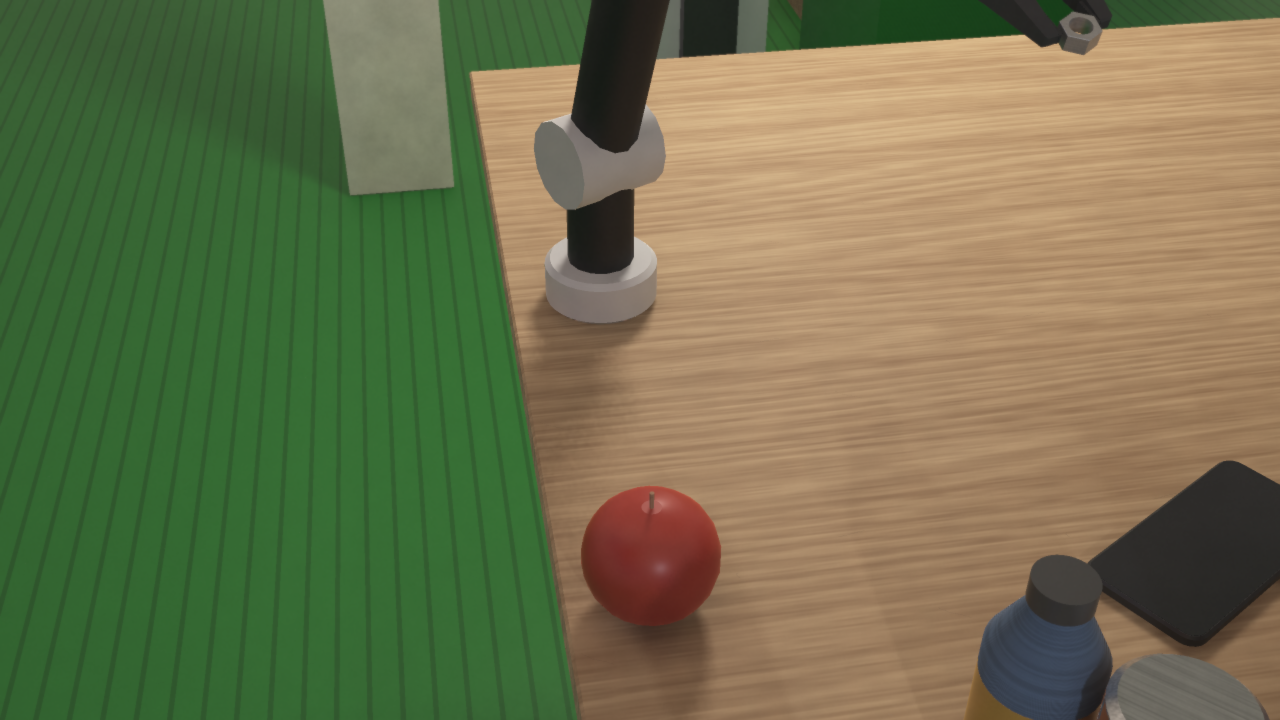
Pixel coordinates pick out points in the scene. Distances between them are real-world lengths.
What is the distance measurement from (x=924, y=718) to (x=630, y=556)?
0.571 ft

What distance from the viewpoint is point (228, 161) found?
2702 millimetres

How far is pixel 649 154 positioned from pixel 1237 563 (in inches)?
17.87

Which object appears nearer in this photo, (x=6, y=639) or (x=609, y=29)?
(x=609, y=29)

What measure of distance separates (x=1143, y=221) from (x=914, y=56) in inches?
14.00

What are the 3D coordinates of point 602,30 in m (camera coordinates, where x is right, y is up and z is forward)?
(-0.023, 0.206, 0.848)

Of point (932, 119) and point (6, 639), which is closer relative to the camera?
point (932, 119)

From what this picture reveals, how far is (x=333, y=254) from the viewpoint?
2.42 metres

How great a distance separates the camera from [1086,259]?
41.97 inches

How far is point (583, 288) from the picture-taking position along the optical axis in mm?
970

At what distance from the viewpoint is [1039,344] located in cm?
97.3

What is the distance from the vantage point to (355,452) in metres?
1.98

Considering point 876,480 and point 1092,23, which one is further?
point 876,480

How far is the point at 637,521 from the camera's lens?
2.359 ft

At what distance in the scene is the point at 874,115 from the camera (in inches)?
49.98

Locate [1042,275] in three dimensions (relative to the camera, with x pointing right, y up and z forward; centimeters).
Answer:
(31.1, 6.5, 104.7)

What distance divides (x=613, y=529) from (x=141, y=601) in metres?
1.22
